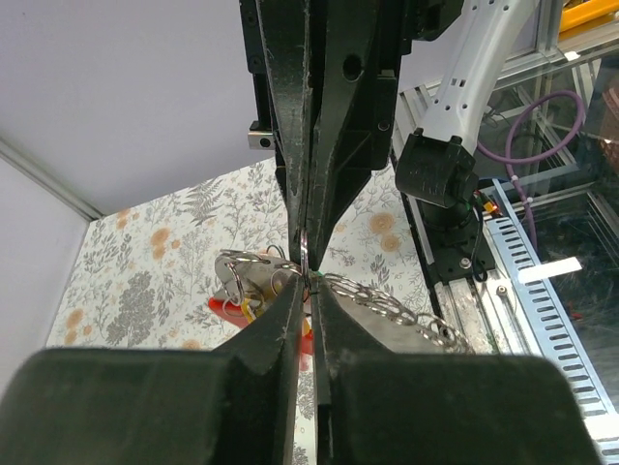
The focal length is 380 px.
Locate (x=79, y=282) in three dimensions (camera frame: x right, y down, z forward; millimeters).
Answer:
(-483, 93, 776)

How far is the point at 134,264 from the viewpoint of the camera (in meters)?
0.740

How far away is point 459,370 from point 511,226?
1.741 feet

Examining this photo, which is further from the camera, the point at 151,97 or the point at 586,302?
the point at 151,97

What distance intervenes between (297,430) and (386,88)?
41.7 cm

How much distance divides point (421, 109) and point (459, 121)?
11.64 inches

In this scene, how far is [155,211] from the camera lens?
0.815 m

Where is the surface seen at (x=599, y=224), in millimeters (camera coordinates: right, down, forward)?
(355, -17, 458)

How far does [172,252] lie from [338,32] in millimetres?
657

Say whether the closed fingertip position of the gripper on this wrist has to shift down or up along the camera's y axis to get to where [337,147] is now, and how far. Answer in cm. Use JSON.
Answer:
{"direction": "up", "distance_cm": 5.3}

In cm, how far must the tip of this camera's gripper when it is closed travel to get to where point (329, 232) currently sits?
2.9

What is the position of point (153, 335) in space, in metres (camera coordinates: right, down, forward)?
(-0.264, 0.163, 0.622)

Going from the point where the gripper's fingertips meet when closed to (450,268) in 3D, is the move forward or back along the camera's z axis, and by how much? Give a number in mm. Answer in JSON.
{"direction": "forward", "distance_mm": 338}

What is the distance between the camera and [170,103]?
2.356 ft

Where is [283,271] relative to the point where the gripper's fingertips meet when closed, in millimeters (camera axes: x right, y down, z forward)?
(-8, -4, 9)

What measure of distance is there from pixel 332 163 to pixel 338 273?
419mm

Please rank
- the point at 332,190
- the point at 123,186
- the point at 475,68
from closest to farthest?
the point at 332,190, the point at 475,68, the point at 123,186

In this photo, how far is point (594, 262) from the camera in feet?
1.436

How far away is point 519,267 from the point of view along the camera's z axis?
46.5 centimetres

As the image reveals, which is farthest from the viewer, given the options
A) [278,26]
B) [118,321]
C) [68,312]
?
[68,312]

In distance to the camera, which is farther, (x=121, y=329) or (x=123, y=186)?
(x=123, y=186)

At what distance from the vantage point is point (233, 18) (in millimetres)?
612

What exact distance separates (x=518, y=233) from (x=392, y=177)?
21.3 cm

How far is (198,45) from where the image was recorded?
63.9 centimetres

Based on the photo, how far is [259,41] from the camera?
16.6 cm

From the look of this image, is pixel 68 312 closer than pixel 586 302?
No

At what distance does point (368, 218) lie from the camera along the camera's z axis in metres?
0.593
